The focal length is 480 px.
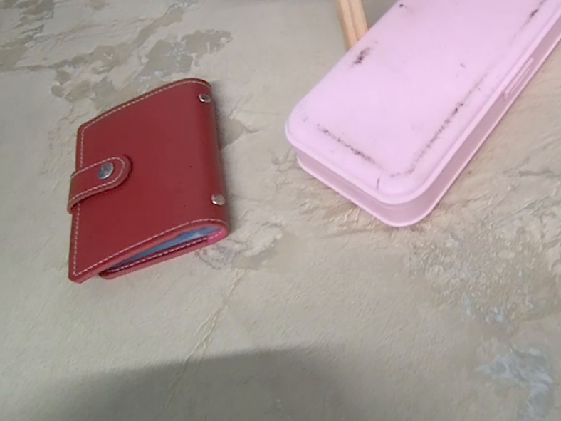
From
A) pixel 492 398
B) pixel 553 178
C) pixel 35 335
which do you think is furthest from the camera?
pixel 35 335

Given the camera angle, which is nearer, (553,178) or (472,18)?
(553,178)

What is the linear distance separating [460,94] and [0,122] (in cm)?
31.7

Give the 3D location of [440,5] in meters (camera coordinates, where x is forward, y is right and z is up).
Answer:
(0.264, 0.092, 0.112)

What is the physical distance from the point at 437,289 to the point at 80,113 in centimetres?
26.9

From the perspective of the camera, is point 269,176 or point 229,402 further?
point 269,176

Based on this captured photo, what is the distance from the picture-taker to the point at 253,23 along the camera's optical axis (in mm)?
362

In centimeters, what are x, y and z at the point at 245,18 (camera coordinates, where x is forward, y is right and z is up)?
(36.7, -2.1, 13.0)

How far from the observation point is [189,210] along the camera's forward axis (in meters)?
0.27

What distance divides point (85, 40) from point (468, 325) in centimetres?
34.8

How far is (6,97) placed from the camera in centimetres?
40.6

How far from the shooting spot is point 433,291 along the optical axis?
21.8cm

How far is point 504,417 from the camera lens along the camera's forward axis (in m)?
0.18

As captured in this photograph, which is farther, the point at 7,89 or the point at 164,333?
the point at 7,89

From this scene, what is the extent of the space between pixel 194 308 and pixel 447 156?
14.4 cm

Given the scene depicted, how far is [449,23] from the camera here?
10.03 inches

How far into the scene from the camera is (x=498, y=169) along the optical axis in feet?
0.77

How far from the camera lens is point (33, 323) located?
29.3 cm

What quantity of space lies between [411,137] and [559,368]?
0.392 ft

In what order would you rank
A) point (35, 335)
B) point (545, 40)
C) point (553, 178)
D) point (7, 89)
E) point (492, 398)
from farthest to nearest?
point (7, 89) > point (35, 335) > point (545, 40) > point (553, 178) > point (492, 398)

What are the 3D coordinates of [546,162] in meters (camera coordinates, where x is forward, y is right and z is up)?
(0.226, 0.139, 0.024)

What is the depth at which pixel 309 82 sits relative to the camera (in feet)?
1.03

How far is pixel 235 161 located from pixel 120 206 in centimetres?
6.3
